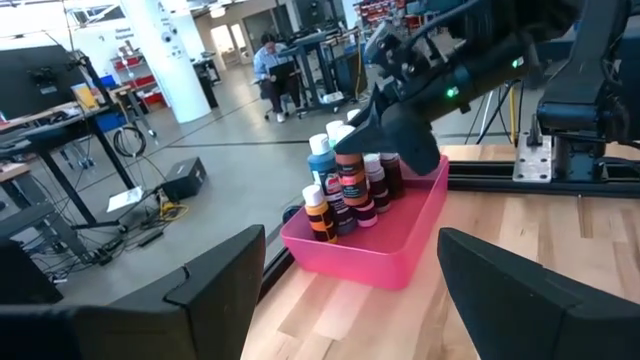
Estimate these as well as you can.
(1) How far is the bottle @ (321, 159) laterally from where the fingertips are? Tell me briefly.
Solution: About 0.5 inches to the left, I think.
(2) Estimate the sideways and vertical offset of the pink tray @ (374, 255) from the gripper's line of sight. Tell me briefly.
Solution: Go 1.9 inches to the right and 6.0 inches down.
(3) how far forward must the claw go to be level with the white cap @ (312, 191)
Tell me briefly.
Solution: 13.6 inches forward.
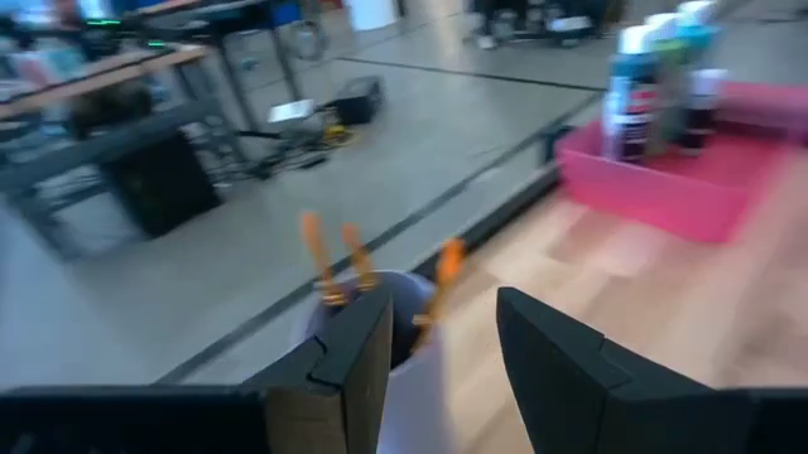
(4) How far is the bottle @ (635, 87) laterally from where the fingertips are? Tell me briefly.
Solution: About 9.3 inches to the right, I think.
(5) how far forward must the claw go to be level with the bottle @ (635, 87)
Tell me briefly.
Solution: 14.7 inches forward.
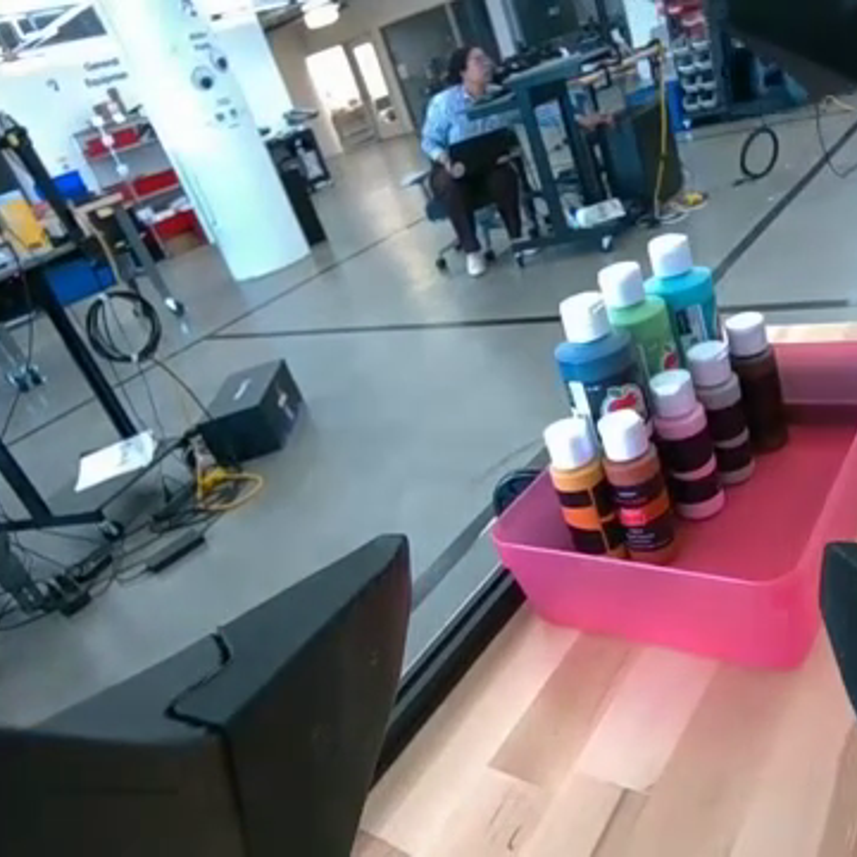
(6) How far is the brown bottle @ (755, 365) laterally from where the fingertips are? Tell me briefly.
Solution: About 5.2 inches to the right, I think.
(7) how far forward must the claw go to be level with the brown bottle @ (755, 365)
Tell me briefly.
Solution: 16.5 inches forward.
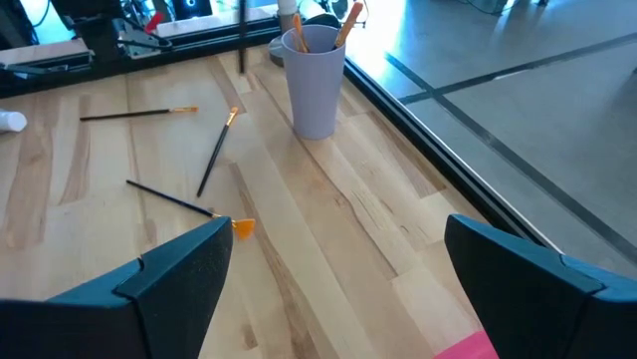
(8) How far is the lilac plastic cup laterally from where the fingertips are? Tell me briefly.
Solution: About 0.5 inches to the left, I think.
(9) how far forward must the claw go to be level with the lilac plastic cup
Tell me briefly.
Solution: 11.3 inches forward.
